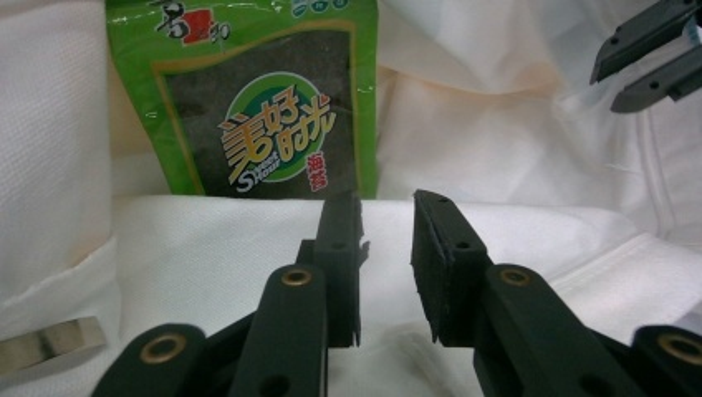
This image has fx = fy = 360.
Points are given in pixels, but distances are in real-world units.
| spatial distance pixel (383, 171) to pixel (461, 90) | 9 centimetres |
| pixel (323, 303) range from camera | 6 centimetres |
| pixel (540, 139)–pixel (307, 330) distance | 26 centimetres |
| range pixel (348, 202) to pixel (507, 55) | 19 centimetres |
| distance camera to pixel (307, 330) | 6 centimetres |
